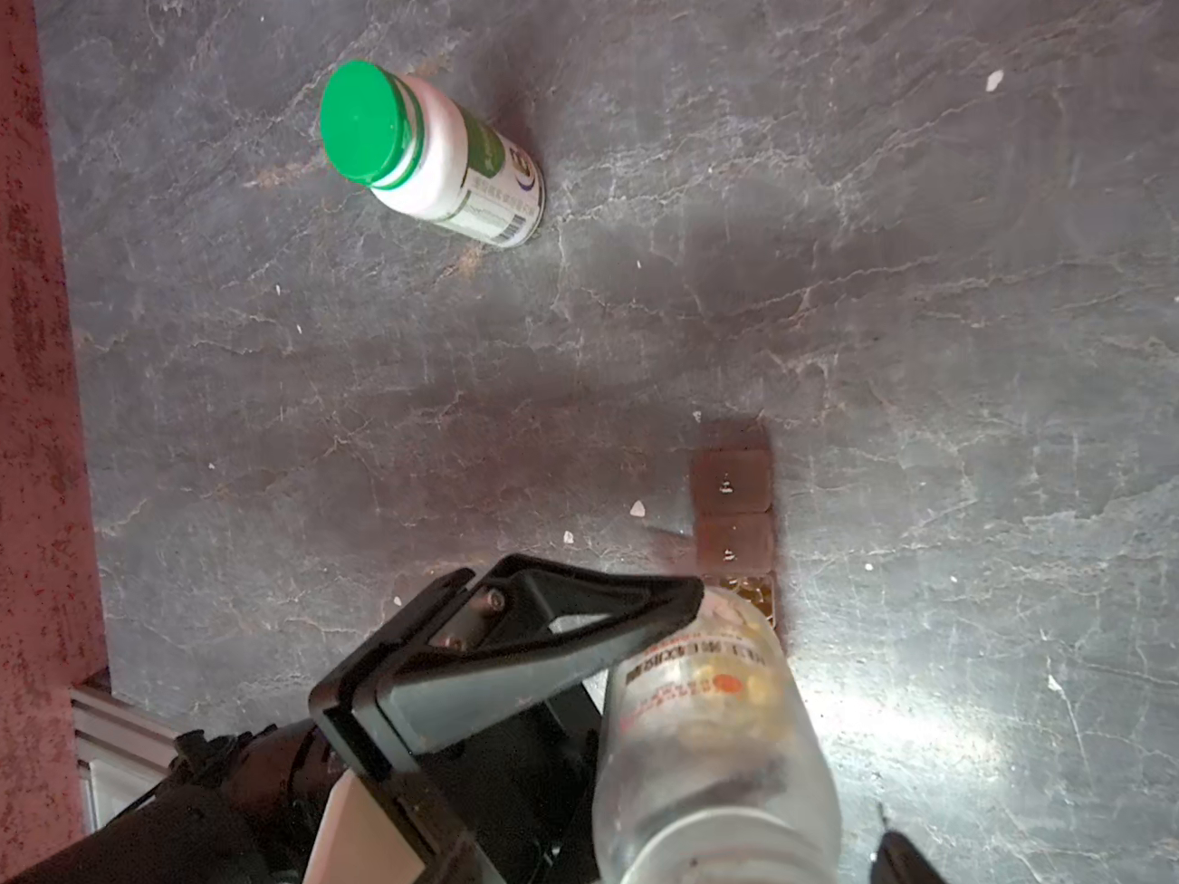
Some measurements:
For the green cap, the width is 0.042 m.
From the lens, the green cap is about 0.240 m away.
